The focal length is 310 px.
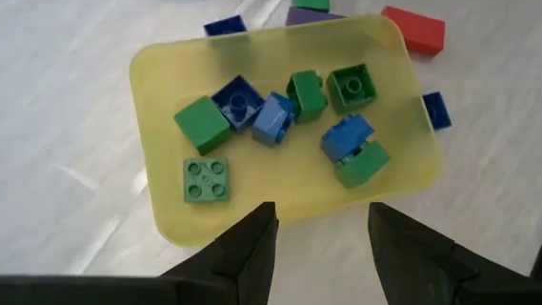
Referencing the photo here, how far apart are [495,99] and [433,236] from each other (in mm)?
297

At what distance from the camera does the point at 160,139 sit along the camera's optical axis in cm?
21.3

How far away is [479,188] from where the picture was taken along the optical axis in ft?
0.897

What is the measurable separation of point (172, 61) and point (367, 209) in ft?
0.619

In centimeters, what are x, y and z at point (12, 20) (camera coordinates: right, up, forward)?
(-20.6, 10.5, 25.8)

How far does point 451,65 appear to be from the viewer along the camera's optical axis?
0.974ft

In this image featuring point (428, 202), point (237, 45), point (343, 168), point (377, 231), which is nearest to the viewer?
point (377, 231)

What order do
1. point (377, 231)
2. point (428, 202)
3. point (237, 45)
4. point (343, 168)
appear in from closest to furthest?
point (377, 231)
point (237, 45)
point (343, 168)
point (428, 202)

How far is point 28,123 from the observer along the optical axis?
242 mm

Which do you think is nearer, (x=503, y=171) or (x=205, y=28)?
(x=205, y=28)

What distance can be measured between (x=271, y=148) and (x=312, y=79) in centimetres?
6.4

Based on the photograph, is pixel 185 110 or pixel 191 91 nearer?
pixel 185 110

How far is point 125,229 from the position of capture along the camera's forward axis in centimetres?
23.4

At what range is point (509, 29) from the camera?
1.035 feet

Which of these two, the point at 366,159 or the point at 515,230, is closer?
the point at 366,159

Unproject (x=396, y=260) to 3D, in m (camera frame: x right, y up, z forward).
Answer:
(0.033, -0.028, 0.078)

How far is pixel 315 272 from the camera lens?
242 millimetres

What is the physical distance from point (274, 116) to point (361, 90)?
3.39 inches

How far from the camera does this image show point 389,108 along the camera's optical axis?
24.8 cm

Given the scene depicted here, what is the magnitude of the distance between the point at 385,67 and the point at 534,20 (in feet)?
0.724

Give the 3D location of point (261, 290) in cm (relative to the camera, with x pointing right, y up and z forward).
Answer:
(-0.2, -3.7, 8.0)

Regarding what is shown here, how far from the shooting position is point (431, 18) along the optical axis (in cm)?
28.6

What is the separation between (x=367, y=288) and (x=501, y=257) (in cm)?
13.1
